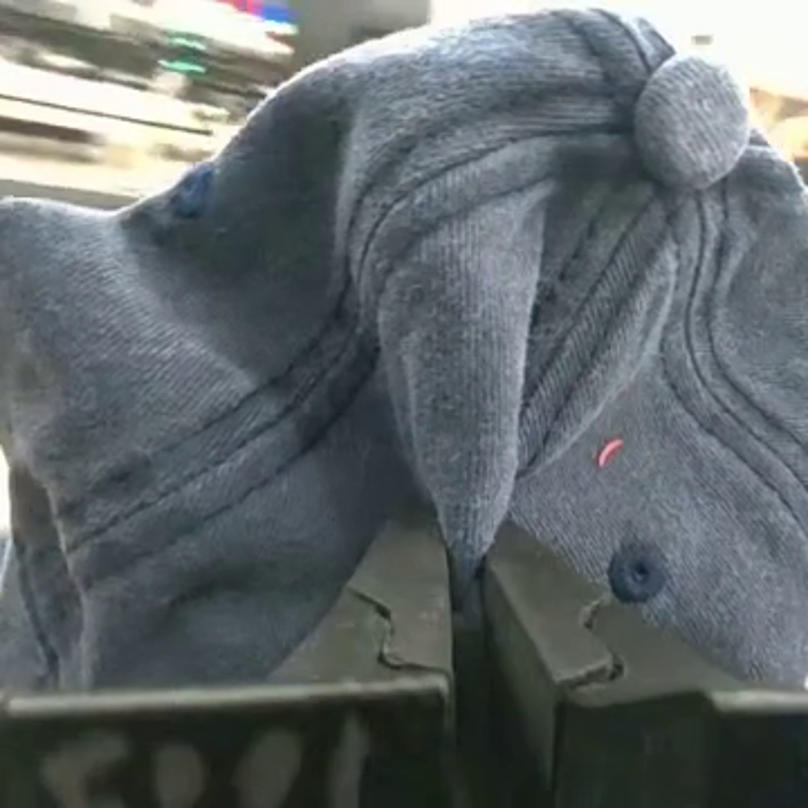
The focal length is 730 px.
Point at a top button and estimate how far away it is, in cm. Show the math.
Pixel: (694, 117)
Opposite edges: (656, 176), (726, 72)
Size in the image = sqrt((726 - 656)^2 + (176 - 72)^2) = 125 px
Real size: about 1.8 cm
Distance from the camera = focal length * real size / size in the image = 730 * 1.8 / 125 = 10.5 cm
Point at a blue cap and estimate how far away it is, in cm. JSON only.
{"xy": [414, 337], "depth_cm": 10.1}
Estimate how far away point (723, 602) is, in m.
0.114
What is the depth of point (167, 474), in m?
0.109
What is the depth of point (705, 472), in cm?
11.8
